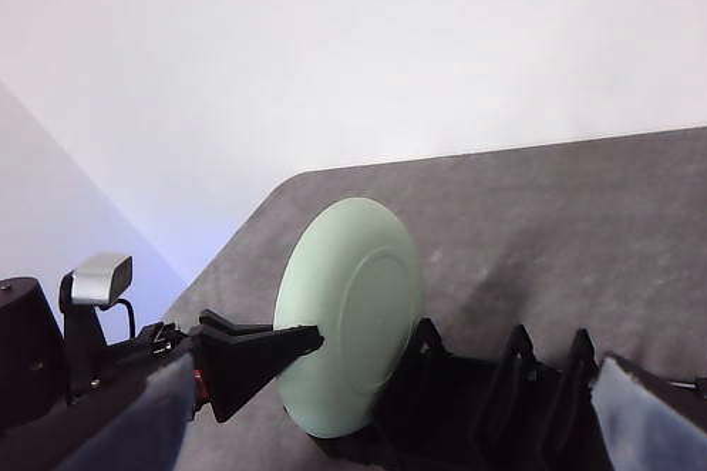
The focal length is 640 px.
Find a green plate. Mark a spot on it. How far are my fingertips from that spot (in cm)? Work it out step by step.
Where the fingertips would meet: at (396, 366), depth: about 13.4 cm
Green plate: at (349, 315), depth: about 47.0 cm
Ahead = object depth - fingertip depth = 47.0 - 13.4 = 33.6 cm
Right of the fingertips: about -3.5 cm
Down from the fingertips: about 2.7 cm
Distance = sqrt(ahead^2 + right^2 + down^2) = sqrt(33.6^2 + (-3.5)^2 + 2.7^2) = 33.9 cm
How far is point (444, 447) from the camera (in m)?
0.533
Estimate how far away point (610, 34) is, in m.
0.694
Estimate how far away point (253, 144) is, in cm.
110.7
